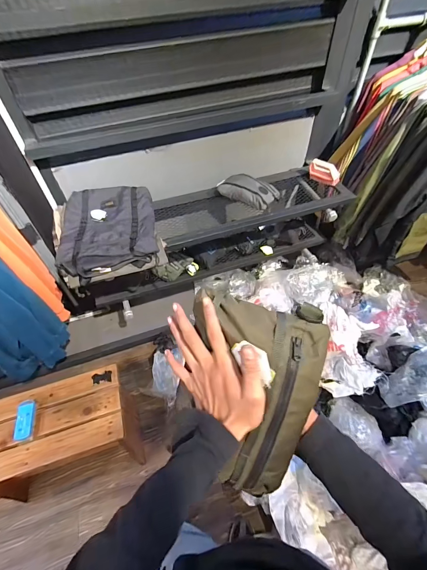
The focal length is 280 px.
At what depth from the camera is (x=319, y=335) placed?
1.122 ft

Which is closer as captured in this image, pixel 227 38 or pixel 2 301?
pixel 2 301

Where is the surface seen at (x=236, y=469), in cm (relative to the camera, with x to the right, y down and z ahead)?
(2.8, 22.7, 34.6)

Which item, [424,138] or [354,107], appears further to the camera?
[354,107]

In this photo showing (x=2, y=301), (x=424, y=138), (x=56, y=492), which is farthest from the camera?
(x=56, y=492)

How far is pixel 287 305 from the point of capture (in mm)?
1435

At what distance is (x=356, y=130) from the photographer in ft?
4.172

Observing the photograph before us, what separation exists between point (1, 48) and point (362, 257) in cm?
163.8

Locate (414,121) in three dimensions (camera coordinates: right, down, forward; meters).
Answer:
(0.784, -0.639, 1.110)

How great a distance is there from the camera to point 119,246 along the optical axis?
1.012 m

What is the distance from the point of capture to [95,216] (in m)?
1.123

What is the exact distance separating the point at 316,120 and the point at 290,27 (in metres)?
0.375

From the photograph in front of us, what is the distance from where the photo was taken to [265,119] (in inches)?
53.72

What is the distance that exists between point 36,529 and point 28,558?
100mm

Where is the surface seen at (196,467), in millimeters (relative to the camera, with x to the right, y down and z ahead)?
(-19, 202, 310)

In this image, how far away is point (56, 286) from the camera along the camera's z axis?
4.626 feet

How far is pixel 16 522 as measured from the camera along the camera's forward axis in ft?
3.808

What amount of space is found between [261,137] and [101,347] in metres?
1.425

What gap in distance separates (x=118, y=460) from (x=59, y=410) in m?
0.548

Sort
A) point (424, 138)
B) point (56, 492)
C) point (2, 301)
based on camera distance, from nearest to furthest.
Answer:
point (2, 301), point (424, 138), point (56, 492)

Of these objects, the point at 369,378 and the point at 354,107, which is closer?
the point at 369,378

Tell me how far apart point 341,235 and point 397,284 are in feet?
1.930

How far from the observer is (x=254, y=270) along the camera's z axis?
1769 mm
